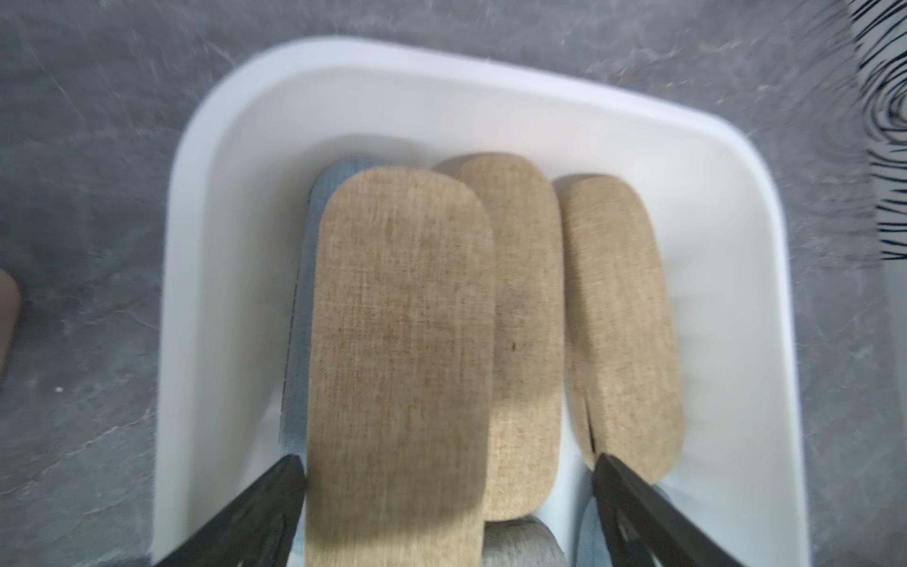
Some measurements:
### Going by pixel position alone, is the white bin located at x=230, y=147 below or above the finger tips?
above

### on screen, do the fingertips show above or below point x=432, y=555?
above

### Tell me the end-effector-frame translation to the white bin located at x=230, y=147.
62 mm to the left, 81 mm up, 34 mm forward

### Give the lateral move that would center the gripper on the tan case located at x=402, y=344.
15 mm to the left

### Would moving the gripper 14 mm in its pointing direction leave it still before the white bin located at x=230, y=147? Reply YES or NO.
YES

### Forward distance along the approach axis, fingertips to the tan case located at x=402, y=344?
around 18 mm

